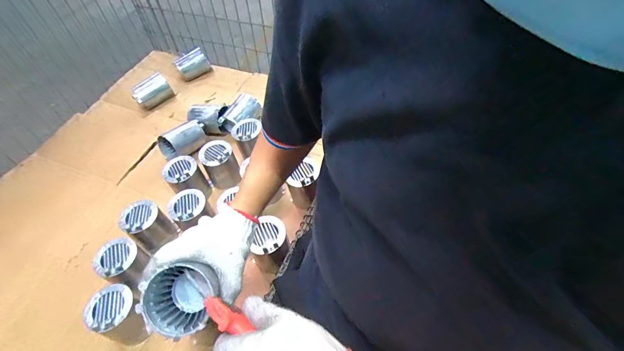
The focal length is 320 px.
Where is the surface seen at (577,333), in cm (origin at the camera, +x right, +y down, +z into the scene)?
(18.3, 10.9, 21.9)

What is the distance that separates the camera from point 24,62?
3.464 feet

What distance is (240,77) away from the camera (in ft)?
4.240

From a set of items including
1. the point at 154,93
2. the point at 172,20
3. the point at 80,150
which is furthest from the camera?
the point at 172,20

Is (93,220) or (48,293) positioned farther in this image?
(93,220)

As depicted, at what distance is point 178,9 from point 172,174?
32.07 inches

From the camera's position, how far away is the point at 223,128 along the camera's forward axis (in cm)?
103.7

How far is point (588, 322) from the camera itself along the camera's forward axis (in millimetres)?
211

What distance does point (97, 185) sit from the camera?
37.58 inches

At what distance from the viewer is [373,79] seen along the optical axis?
0.747 ft

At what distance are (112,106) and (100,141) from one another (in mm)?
178

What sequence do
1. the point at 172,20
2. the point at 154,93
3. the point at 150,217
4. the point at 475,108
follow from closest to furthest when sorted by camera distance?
the point at 475,108, the point at 150,217, the point at 154,93, the point at 172,20

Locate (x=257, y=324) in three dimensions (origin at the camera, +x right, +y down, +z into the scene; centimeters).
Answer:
(-5.9, 16.0, 34.2)

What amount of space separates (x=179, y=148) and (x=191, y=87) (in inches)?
16.70

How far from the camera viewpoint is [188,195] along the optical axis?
2.495 ft

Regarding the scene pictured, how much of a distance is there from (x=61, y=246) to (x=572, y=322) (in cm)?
100.2

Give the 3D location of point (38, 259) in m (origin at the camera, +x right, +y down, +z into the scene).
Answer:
(-0.664, 0.205, 0.771)

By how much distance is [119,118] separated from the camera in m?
1.136

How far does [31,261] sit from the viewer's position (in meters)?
0.765

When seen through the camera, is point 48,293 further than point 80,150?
No

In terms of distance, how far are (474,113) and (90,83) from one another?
146.9 cm

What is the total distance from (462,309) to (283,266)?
440 mm

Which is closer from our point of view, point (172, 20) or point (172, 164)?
point (172, 164)
